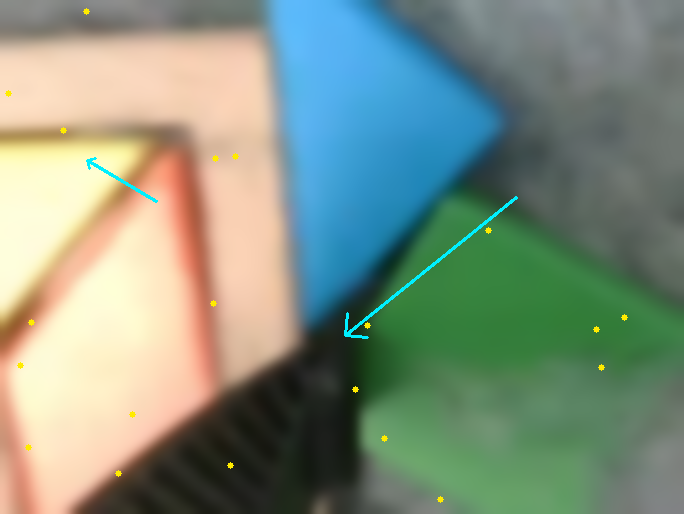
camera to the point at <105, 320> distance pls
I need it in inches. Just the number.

4.9

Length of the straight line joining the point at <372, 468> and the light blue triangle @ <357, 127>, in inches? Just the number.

2.0

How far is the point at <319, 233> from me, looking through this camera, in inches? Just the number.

4.7

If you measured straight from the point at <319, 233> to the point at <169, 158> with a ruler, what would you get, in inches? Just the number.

0.8

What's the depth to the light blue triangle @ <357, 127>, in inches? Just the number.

4.5

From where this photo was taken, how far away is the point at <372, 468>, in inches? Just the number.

5.6

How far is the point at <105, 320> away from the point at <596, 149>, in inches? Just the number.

2.5

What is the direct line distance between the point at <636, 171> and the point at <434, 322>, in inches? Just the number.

1.2

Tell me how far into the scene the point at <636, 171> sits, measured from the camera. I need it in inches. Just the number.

4.8

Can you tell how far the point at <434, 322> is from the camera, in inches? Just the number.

4.9

